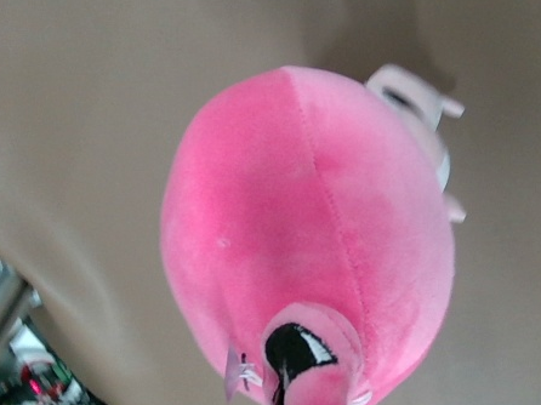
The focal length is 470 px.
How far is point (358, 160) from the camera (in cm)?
16.1
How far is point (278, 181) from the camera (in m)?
0.159
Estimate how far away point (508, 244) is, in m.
0.691
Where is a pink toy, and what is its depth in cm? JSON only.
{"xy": [307, 244], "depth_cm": 15.3}
